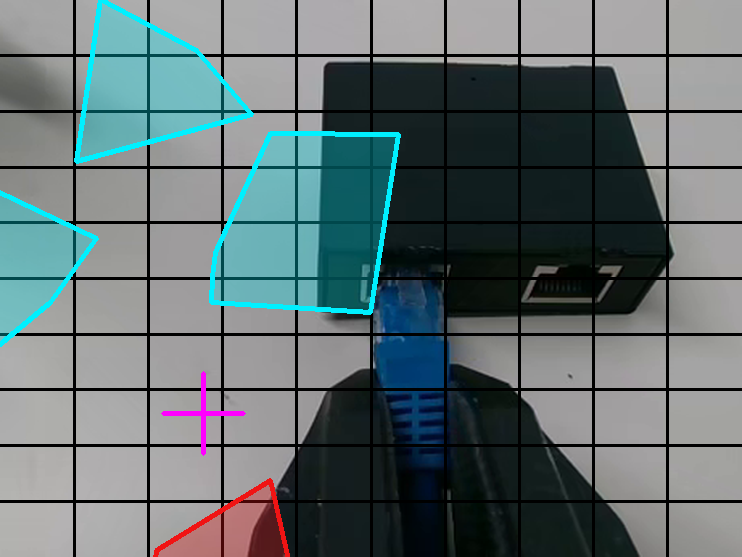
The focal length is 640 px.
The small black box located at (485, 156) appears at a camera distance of 11 centimetres.
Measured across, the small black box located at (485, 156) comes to 5 centimetres.
